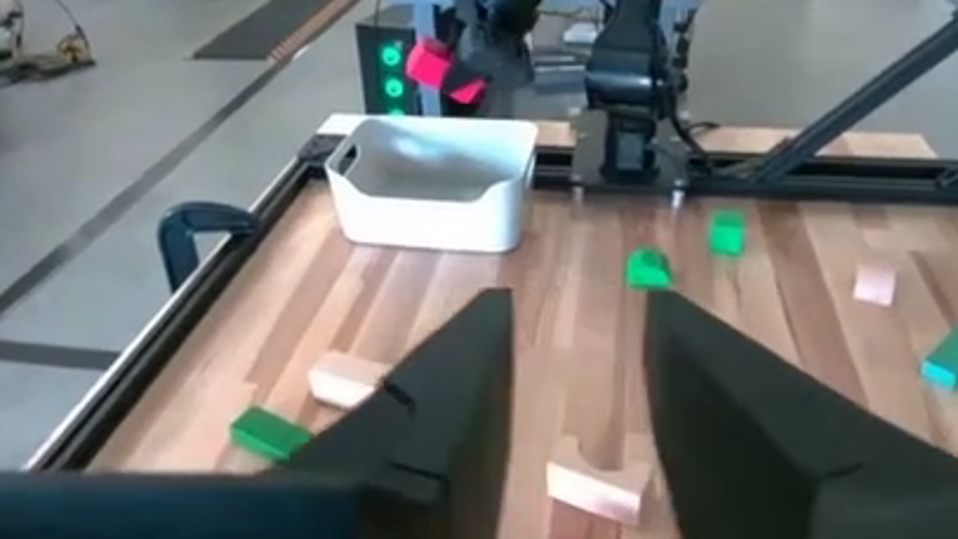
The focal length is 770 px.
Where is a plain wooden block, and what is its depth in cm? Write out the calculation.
Pixel: (606, 493)
Opposite edges: (548, 462), (641, 497)
Span in pixels = sqrt((641 - 548)^2 + (497 - 462)^2) = 99 px
Physical span ≈ 6.0 cm
Depth = focal length * physical span / span in pixels = 770 * 6.0 / 99 = 46.7 cm
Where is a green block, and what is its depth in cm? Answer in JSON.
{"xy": [956, 356], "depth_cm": 57.6}
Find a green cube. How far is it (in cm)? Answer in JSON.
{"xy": [648, 274], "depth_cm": 68.8}
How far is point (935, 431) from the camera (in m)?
0.527
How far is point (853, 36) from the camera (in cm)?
368.5
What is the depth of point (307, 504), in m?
0.036
